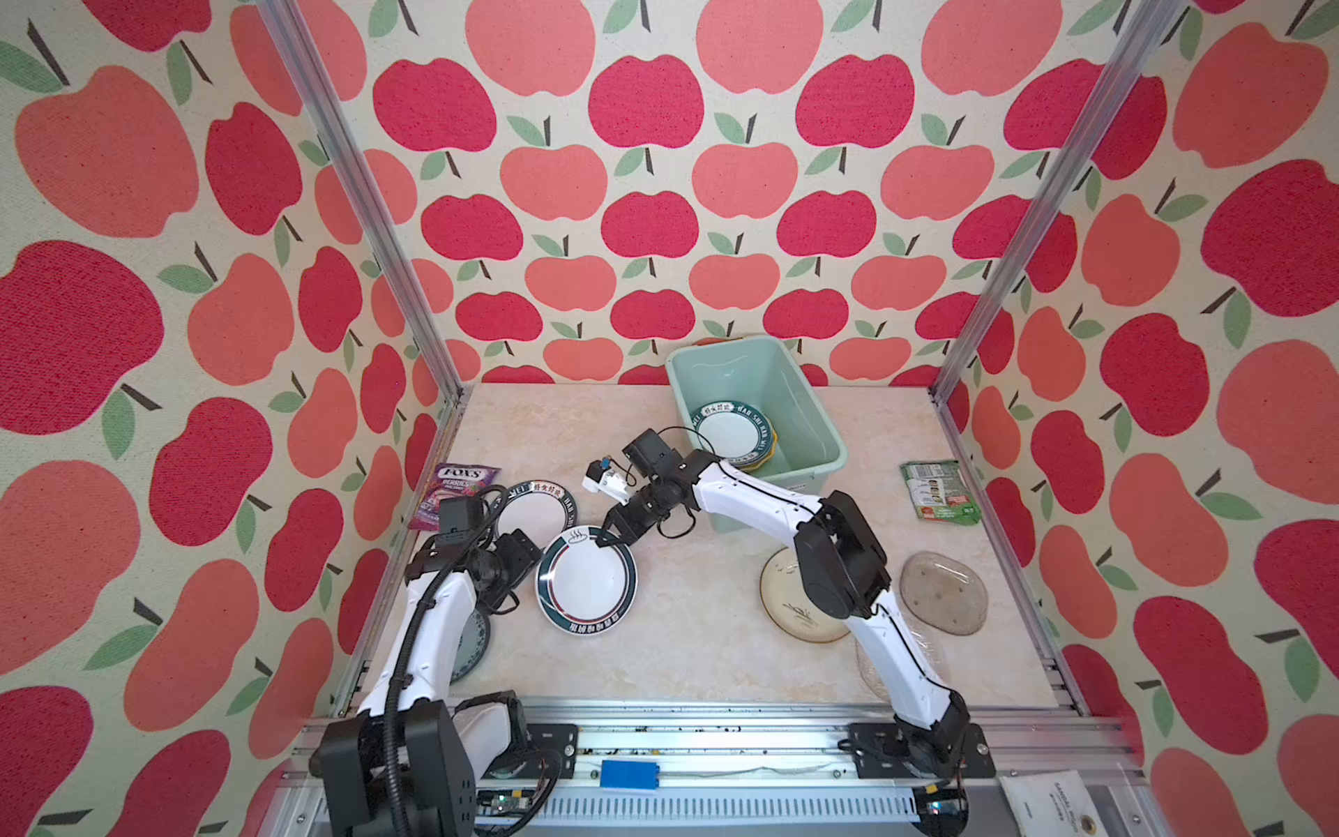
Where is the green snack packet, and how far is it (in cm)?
(939, 491), 103.5 cm
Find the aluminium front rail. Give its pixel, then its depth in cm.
(1125, 765), 74.3 cm
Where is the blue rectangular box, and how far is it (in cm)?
(625, 773), 71.6 cm
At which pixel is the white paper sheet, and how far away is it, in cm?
(1042, 803), 70.2 cm
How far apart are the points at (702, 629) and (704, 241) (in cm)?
72.4
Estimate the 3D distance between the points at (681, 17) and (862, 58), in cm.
28.2
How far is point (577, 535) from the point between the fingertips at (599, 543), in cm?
4.1
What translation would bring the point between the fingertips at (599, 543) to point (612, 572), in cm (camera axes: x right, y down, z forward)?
2.6, 4.5, -2.3
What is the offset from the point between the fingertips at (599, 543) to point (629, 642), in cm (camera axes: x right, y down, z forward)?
5.5, 15.9, -3.7
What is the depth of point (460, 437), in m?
1.16
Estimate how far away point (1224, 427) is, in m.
0.62
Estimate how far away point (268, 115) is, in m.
0.70
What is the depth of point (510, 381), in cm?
124.7
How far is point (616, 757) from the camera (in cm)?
75.4
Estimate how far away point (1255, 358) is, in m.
0.59
